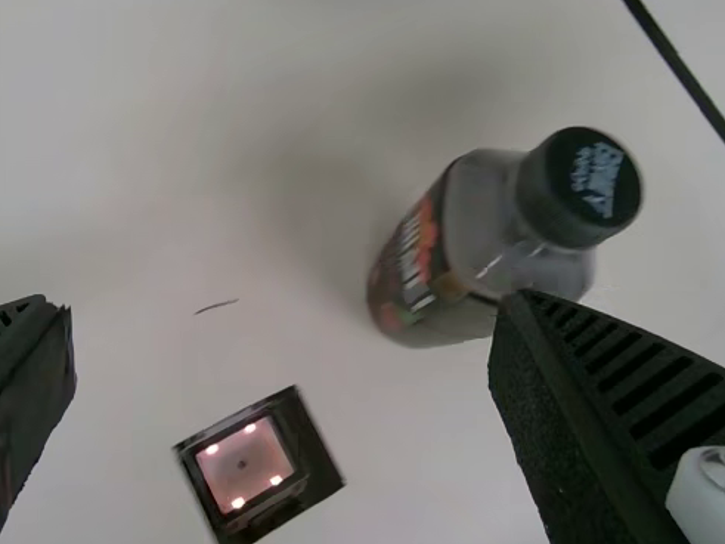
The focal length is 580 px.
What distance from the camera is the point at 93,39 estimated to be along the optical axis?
32.8 cm

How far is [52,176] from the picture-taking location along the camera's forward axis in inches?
11.79

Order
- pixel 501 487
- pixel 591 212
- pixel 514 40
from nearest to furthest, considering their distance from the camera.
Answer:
pixel 591 212, pixel 501 487, pixel 514 40

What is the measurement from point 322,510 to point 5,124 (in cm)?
26.7

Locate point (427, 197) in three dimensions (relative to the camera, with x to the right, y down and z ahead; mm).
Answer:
(29, -33, 258)

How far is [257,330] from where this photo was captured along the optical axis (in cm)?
30.9

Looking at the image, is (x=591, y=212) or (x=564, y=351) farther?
(x=591, y=212)

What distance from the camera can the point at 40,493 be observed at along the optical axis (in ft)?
0.850

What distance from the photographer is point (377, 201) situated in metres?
0.351

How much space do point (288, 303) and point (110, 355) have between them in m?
0.096

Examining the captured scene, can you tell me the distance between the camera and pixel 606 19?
45.1cm

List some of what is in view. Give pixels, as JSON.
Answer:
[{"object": "small black-framed lit glass square", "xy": [239, 467]}]

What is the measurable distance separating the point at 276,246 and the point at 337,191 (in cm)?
5.2

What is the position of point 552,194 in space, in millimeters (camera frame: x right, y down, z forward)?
(62, -25, 192)

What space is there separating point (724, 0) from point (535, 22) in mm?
194

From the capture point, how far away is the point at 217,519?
10.95 inches

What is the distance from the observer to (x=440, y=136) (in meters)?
0.377
